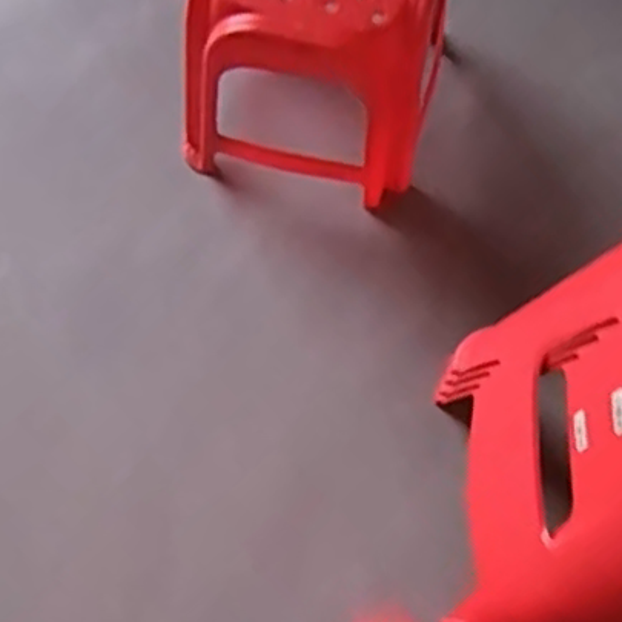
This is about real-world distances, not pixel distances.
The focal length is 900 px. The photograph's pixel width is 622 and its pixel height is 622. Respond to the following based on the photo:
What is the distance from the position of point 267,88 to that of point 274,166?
0.101 m

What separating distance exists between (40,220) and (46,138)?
13.1 centimetres

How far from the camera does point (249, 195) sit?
1.168m

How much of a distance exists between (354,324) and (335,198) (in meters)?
0.162

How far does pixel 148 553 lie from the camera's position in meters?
1.058

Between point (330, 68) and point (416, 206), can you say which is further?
point (416, 206)

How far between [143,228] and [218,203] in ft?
0.329

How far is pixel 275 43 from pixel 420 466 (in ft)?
1.633

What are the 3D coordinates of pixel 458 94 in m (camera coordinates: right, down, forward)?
(0.188, -0.270, 1.199)

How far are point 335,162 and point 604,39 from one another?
1.550 ft

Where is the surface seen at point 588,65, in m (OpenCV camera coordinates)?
(0.379, -0.329, 1.292)

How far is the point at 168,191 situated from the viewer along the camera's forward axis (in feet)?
3.845

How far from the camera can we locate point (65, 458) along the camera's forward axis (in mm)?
1084

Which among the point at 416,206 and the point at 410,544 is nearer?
the point at 410,544

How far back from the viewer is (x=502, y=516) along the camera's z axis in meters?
0.770

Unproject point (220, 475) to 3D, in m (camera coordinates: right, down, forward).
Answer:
(-0.113, 0.205, 1.095)

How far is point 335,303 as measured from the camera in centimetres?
114.3

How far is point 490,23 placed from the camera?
1.306 m

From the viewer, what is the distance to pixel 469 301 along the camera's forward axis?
1.132 m

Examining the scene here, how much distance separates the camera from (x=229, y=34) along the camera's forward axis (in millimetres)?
971
